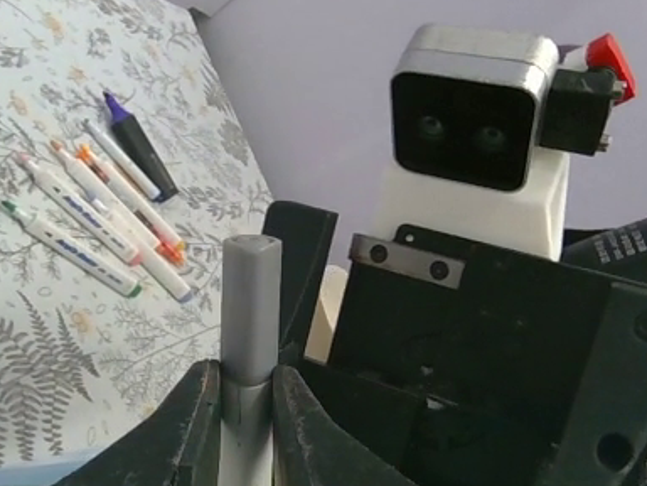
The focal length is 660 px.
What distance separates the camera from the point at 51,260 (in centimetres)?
40.2

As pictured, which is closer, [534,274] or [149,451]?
[149,451]

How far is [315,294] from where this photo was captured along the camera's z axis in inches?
7.93

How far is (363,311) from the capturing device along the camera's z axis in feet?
0.70

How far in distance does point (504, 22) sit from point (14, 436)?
2.011 feet

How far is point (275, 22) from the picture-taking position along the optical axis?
0.81 meters

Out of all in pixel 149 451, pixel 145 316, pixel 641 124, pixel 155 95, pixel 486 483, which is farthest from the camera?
pixel 641 124

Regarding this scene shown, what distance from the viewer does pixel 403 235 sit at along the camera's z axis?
212 millimetres

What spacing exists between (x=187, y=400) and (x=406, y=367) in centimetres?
10.4

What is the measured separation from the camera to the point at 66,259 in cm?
41.5

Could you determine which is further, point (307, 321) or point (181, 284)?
point (181, 284)

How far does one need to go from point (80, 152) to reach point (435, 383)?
0.36 metres

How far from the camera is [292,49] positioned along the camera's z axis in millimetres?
800

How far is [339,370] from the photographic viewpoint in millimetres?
205

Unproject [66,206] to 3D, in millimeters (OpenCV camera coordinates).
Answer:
(-173, -25, 433)

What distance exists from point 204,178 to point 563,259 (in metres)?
0.42

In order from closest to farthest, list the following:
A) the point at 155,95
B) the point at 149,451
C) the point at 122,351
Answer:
the point at 149,451 → the point at 122,351 → the point at 155,95

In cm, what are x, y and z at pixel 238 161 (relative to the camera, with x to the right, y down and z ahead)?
(-9.3, -8.7, 71.8)

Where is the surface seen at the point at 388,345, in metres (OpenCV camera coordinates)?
(0.020, 0.032, 0.209)

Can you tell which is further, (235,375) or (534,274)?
(534,274)

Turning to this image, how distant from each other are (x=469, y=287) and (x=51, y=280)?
0.943ft

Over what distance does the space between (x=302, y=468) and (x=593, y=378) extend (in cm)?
11.0

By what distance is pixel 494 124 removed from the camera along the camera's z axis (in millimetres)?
184
